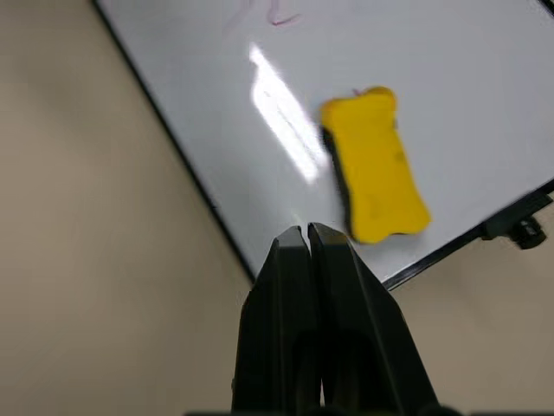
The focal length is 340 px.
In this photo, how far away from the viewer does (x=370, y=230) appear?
6.04 inches

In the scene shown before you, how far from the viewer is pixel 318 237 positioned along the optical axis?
0.277ft

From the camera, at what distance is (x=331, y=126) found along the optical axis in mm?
162

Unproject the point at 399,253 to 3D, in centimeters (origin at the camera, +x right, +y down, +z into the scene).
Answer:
(6.0, 2.2, 16.1)

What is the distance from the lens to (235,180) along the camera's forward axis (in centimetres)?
16.7

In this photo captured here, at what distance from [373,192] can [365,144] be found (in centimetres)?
2.3

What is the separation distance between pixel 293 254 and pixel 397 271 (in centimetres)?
10.0

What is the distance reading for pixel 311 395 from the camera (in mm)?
66

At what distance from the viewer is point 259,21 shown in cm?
18.2

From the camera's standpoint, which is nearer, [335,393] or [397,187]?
[335,393]

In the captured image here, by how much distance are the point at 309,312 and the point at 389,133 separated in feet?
0.404

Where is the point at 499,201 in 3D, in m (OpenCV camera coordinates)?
(0.111, -0.003, 0.166)

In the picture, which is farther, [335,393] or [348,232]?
[348,232]

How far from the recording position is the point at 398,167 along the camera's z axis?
0.525ft

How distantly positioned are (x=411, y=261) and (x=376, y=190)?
3.8cm

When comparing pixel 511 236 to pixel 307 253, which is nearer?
pixel 307 253

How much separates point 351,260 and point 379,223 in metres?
0.086

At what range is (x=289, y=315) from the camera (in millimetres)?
63

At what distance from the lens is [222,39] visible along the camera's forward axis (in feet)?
0.591

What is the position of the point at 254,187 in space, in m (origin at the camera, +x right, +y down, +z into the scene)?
(-0.008, -0.010, 0.166)
